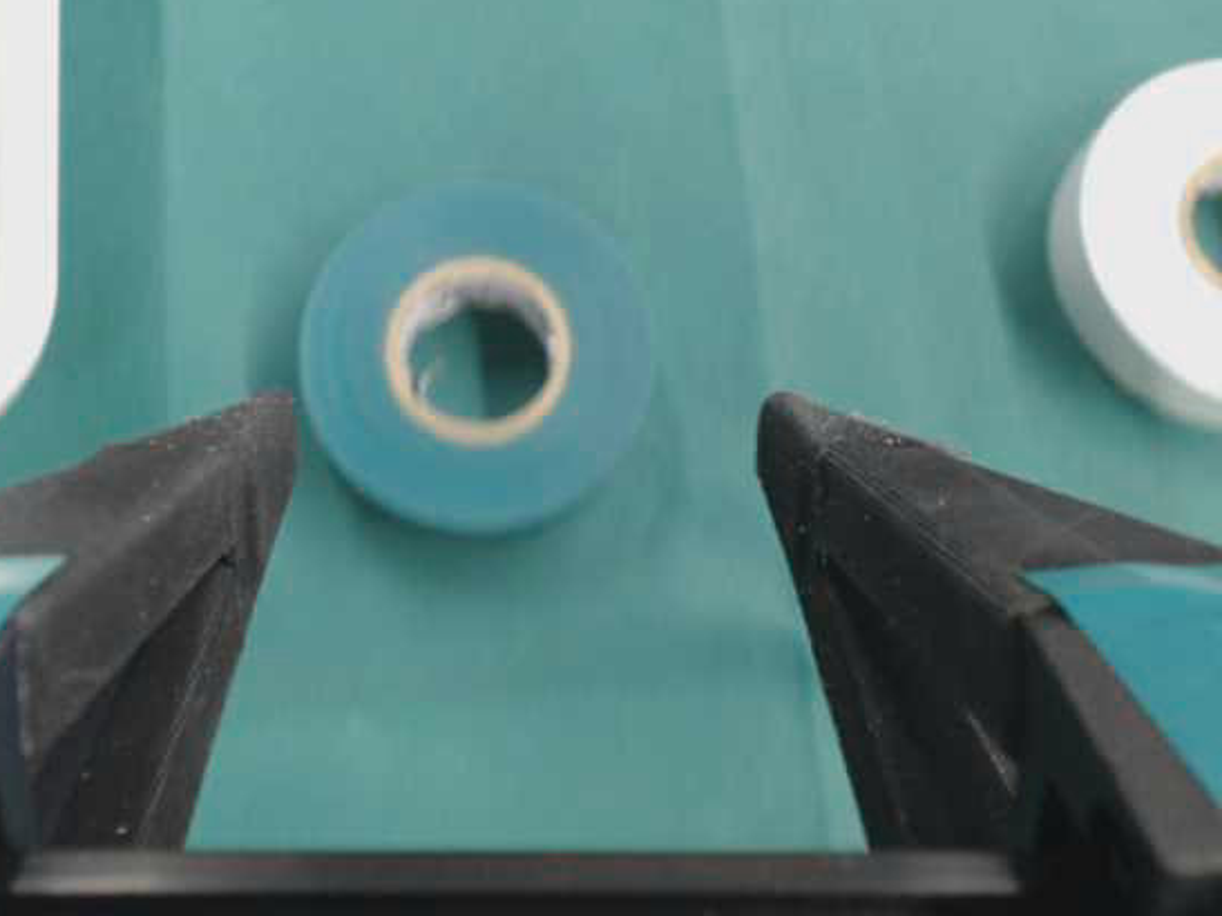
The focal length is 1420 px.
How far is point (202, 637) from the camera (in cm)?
13.9
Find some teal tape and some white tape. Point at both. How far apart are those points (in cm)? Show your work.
Teal tape: at (479, 354), depth ≈ 30.3 cm
White tape: at (1144, 246), depth ≈ 29.4 cm
Offset across the image ≈ 14.0 cm
Depth offset = 30.3 − 29.4 = 0.9 cm
Distance = √(offset across the image² + depth offset²) = √(14.0² + 0.9²) = 14.0 cm
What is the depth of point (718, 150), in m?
0.318
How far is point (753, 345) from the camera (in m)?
0.306
